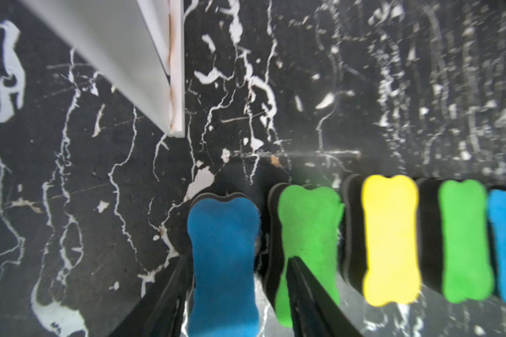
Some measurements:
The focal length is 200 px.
1. Left/right offset of the green eraser at pixel column 308, row 227 with respect to the end effector in metres?
Right by 0.038 m
2. Can you confirm the jaws are lined up with the blue bone-shaped foam whiteboard eraser at pixel column 222, row 227 to within 0.03 m?
Yes
3. Robot, how far forward along the gripper's pointing direction is the green eraser at pixel column 308, row 227 from your fingertips in metres?
0.019 m
